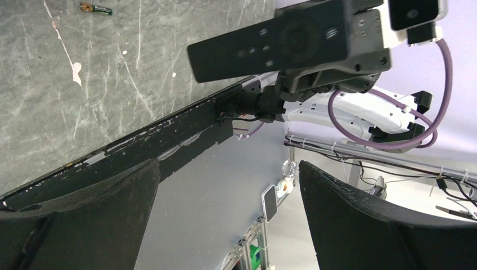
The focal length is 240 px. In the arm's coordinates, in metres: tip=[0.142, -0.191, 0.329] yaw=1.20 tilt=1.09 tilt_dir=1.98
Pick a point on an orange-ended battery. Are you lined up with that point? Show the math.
Orange-ended battery: pixel (108, 12)
Where the gripper would land if lowered vertically: (48, 117)
Error right in the image ~ 0.094 m
Error up in the image ~ 0.155 m
Image right, in the arm's axes = (cos(yaw), sin(yaw)) = (cos(1.20), sin(1.20)) = (0.362, 0.932)
Image up, in the arm's axes = (-sin(yaw), cos(yaw)) = (-0.932, 0.362)
Move = error right * image right + error up * image up = 0.094 * (0.362, 0.932) + 0.155 * (-0.932, 0.362) = (-0.110, 0.144) m
New position = tip + move = (0.142, -0.191) + (-0.110, 0.144) = (0.032, -0.047) m
Distance to move = sqrt((-0.110)**2 + 0.144**2) = 0.181 m
Lined up (within 0.02 m)? 0.181 >= 0.02, so no
